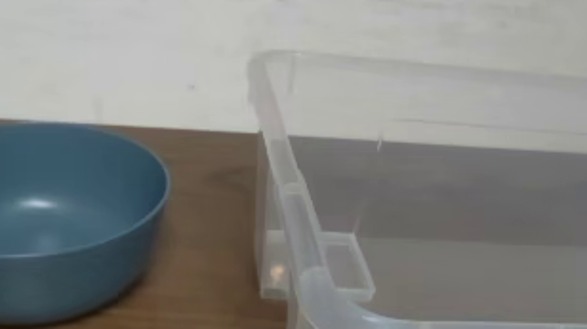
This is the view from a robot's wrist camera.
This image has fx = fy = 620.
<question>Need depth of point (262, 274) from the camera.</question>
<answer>Depth: 0.385 m.</answer>
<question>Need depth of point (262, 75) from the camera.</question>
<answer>Depth: 0.345 m.</answer>
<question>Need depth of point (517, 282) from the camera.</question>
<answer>Depth: 0.431 m.</answer>
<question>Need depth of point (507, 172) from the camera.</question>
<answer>Depth: 0.445 m.</answer>
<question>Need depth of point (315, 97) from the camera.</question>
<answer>Depth: 0.401 m.</answer>
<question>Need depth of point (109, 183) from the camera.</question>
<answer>Depth: 0.411 m.</answer>
